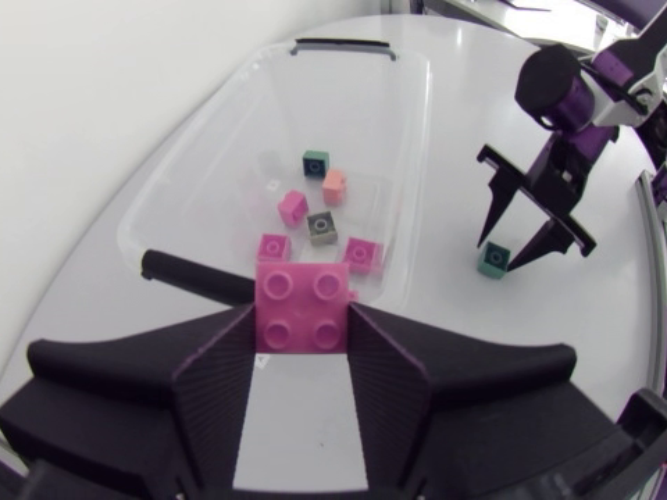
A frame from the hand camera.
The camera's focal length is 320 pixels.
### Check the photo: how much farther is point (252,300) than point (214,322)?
about 75 millimeters

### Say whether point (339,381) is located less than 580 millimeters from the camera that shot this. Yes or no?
yes

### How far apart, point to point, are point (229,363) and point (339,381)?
about 246 millimeters

